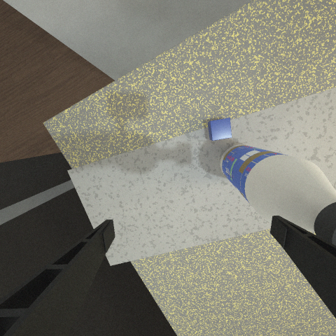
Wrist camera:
What move in the plane at right angles to the fingers makes the tool tip face the block head-on?
Answer:
right: 56 millimeters, up: 61 millimeters
In gripper-forward terms, how far away is the block from the tips?
Answer:
159 millimeters
